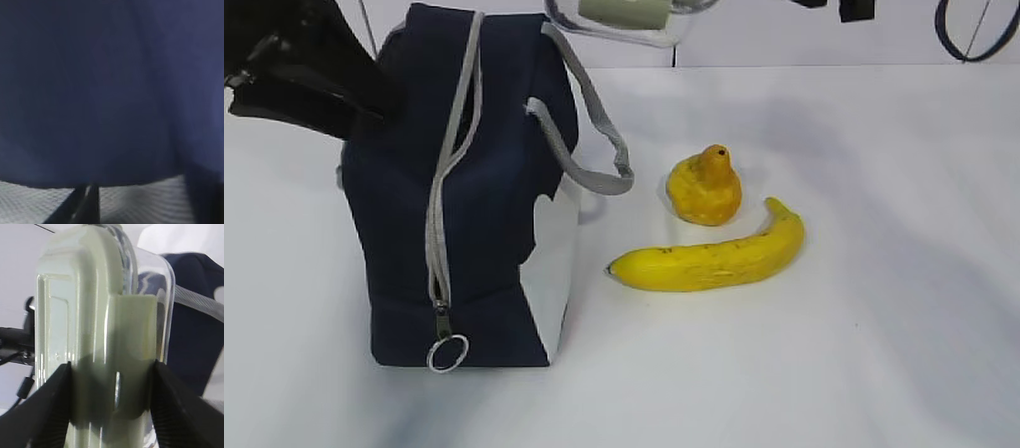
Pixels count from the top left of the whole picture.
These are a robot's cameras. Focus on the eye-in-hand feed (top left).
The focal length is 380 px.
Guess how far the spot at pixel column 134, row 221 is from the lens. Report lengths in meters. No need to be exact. About 0.13 meters.
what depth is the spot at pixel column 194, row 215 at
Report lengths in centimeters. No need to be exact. About 12 centimeters.
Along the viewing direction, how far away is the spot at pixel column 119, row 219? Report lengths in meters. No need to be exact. About 0.13 meters.
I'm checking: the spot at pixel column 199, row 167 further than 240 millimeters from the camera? No.
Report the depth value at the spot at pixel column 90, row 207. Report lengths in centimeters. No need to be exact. About 10 centimeters.
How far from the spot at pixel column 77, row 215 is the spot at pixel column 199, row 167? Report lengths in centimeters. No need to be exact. About 4 centimeters.
